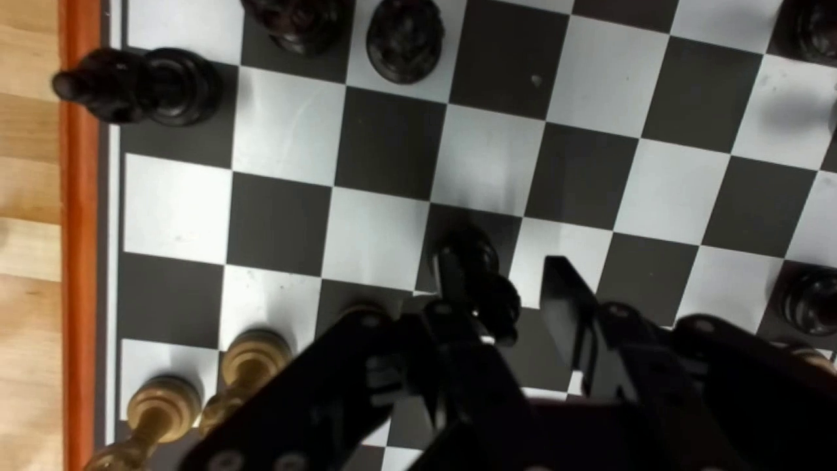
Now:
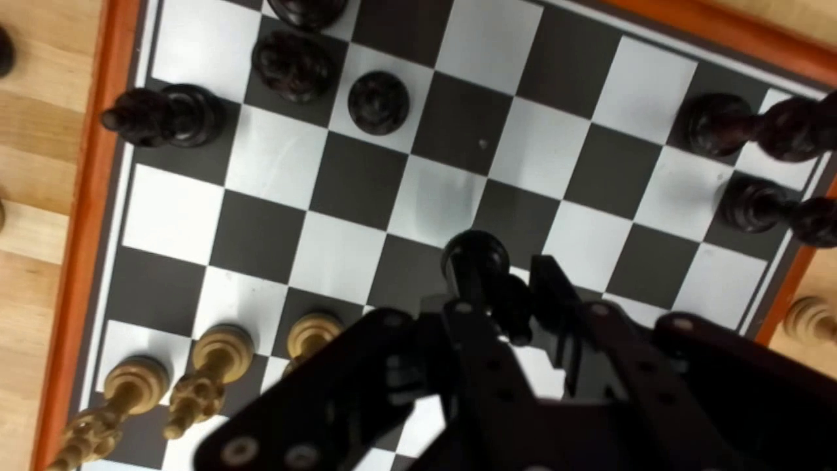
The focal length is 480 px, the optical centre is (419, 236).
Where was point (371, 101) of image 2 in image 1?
[400, 22]
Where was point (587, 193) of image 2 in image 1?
[671, 127]
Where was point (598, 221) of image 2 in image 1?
[687, 159]
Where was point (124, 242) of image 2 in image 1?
[126, 247]
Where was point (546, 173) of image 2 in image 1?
[618, 107]
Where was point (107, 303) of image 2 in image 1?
[118, 320]
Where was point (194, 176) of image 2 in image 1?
[194, 160]
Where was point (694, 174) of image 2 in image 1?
[804, 87]
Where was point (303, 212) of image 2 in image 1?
[328, 189]
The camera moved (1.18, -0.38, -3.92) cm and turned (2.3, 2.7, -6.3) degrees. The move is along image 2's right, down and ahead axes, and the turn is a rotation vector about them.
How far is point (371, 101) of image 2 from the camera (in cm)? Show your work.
Same point in image 1: (400, 22)
Lens distortion: small
With the camera's turn undone = (400, 22) rotated by (-2.3, -2.7, 6.3) degrees = (400, 42)
Shift in y = 42 - 101 = -59 px
Pixels from centre = 42 - 236 = -194 px
Depth = (focal length * move down - pixels from centre * move ahead) / shift = (480 * (-0.38) - (-194) * (-3.92)) / (-59) = (-182.4 - 760.48) / (-59) = -942.88 / (-59) = 16.0 cm
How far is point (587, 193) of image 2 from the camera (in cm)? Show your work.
Same point in image 1: (671, 127)
Lens distortion: small
With the camera's turn undone = (671, 127) rotated by (-2.3, -2.7, 6.3) degrees = (650, 175)
Shift in x = 650 - 587 = 63 px
Pixels from centre = 650 - 419 = 231 px
Depth = (focal length * move right - pixels from centre * move ahead) / shift = (480 * 1.18 - 231 * (-3.92)) / 63 = (566.4 - (-905.52)) / 63 = 1471.92 / 63 = 23.4 cm
